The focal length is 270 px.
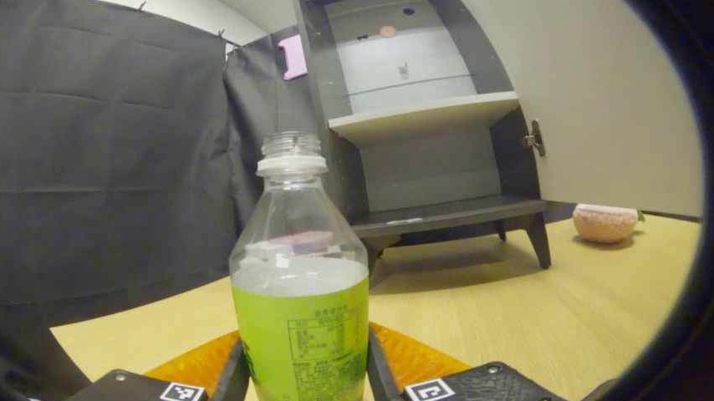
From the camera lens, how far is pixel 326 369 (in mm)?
91

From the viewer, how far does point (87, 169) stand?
0.563 metres

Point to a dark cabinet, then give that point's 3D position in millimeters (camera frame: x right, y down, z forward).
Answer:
[419,128], at (145, -180, 572)

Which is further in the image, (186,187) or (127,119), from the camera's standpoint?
(186,187)

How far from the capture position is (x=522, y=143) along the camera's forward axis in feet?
1.467

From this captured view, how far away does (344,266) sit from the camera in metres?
0.104

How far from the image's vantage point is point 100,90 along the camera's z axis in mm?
586

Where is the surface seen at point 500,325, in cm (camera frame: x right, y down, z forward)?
(21.8, 20.1, 30.8)

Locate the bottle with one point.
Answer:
(302,303)

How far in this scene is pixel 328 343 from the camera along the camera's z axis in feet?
0.300

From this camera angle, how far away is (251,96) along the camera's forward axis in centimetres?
122.2

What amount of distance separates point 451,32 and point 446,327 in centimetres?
86.8

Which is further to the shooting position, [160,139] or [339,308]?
[160,139]

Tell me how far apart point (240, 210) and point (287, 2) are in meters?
2.670

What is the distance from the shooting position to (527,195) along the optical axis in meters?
0.488

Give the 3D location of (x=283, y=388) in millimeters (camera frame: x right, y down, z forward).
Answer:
(-26, 95, 87)

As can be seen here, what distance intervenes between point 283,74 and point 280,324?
4.722 feet

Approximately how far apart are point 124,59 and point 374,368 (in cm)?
138.7
